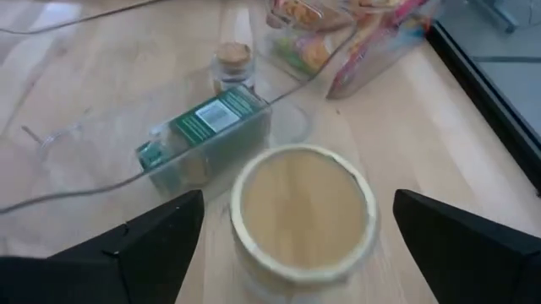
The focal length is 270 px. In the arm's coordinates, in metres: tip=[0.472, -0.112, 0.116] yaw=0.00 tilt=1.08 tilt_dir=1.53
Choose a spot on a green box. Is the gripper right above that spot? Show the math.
Green box: at (203, 131)
Going straight down, the gripper lands at: (275, 283)
Error right in the picture: about -0.059 m
Error up in the picture: about 0.093 m
Picture right, in the arm's axes = (cos(yaw), sin(yaw)) = (cos(0.00), sin(0.00)) = (1.000, 0.000)
Picture up, in the arm's axes = (-sin(yaw), cos(yaw)) = (0.000, 1.000)
Move = error right * picture right + error up * picture up = -0.059 * (1.000, 0.000) + 0.093 * (0.000, 1.000) = (-0.059, 0.093) m
Target = tip + move = (0.472, -0.112) + (-0.059, 0.093) = (0.413, -0.019) m
Length of the move = sqrt((-0.059)^2 + 0.093^2) = 0.110 m
Lined up (within 0.02 m)? 0.110 >= 0.02, so no
